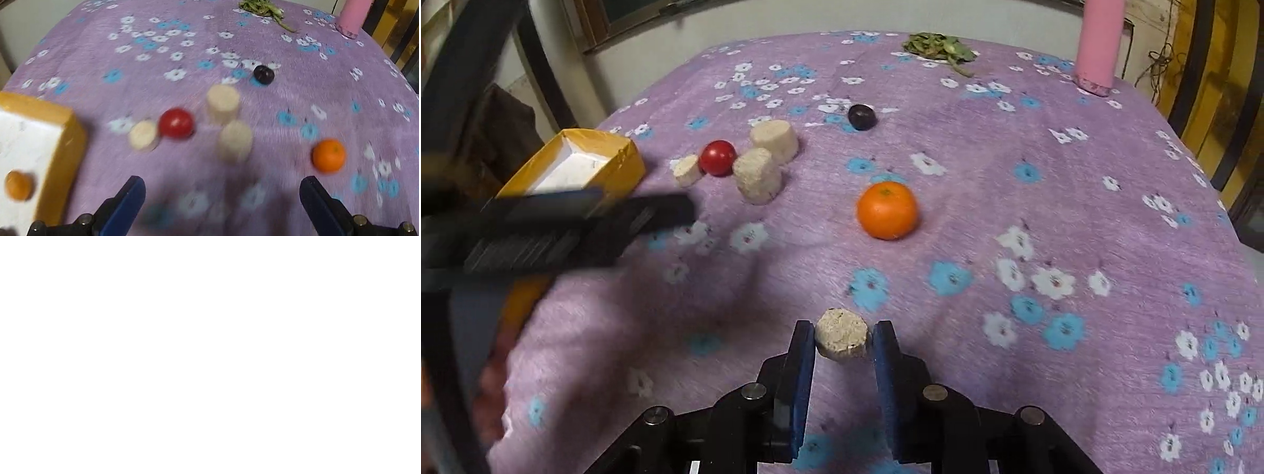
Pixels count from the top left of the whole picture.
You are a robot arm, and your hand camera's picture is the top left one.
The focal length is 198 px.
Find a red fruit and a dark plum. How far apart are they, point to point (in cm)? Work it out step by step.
Red fruit: pixel (175, 123), depth ≈ 16.6 cm
Dark plum: pixel (264, 74), depth ≈ 23.2 cm
Difference across the image ≈ 10.8 cm
Depth difference = 23.2 − 16.6 = 6.6 cm
Straight-line distance = √(difference across the image² + depth difference²) = √(10.8² + 6.6²) = 12.7 cm
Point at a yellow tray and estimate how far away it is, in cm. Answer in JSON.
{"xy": [71, 138], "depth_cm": 13.7}
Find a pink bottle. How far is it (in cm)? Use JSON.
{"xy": [360, 0], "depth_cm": 32.4}
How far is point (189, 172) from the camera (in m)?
0.165
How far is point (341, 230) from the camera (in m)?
0.061
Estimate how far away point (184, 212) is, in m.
0.144
